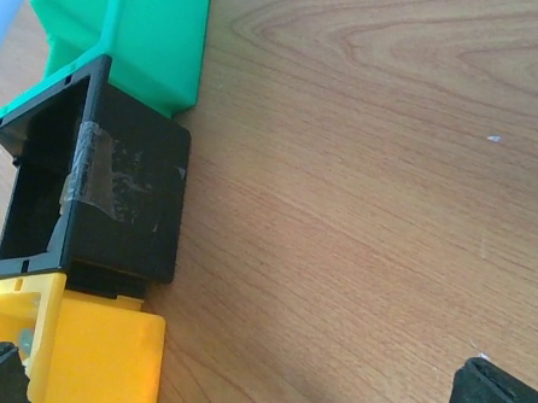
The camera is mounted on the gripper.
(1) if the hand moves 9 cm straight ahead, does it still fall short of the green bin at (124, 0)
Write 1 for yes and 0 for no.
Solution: 1
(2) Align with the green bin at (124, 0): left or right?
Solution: left
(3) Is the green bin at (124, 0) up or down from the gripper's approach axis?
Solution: up
